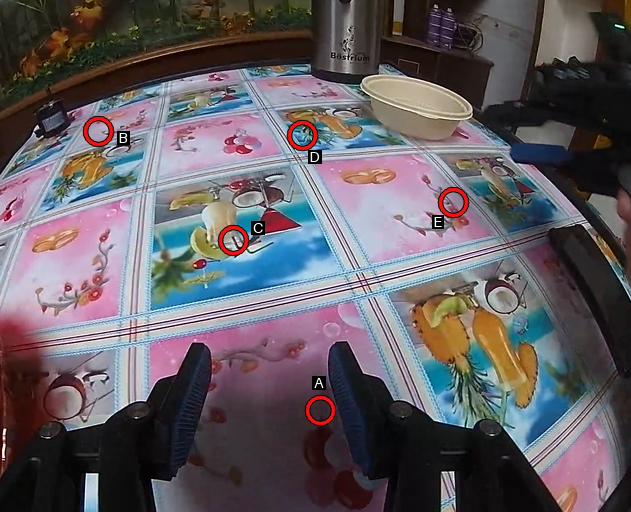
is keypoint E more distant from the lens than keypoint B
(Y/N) N
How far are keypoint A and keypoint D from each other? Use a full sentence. distance from keypoint A to keypoint D is roughly 28.3 centimetres
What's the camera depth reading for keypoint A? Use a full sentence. From the viewpoint of this photo, keypoint A is 14.2 centimetres away.
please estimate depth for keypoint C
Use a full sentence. Along the camera's viewing axis, keypoint C is 21.7 centimetres out.
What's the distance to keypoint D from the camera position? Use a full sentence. The depth of keypoint D is 33.2 centimetres.
